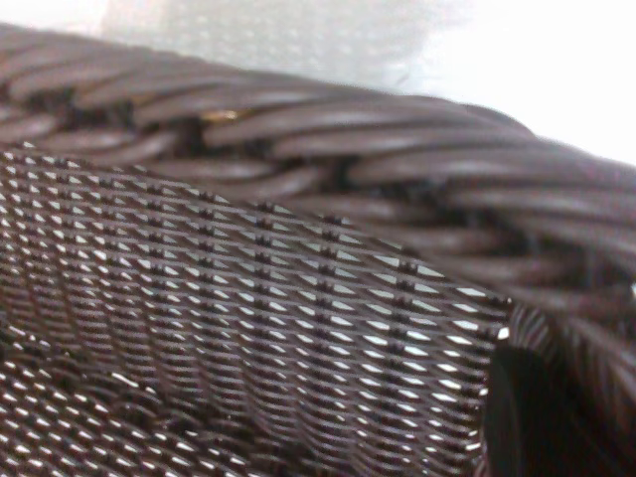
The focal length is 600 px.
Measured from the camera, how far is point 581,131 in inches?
8.30

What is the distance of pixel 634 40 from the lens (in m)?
0.196

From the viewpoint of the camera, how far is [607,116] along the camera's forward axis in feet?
0.677

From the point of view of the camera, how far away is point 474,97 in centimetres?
22.1

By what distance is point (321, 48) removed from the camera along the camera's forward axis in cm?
23.9

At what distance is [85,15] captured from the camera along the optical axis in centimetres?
28.2
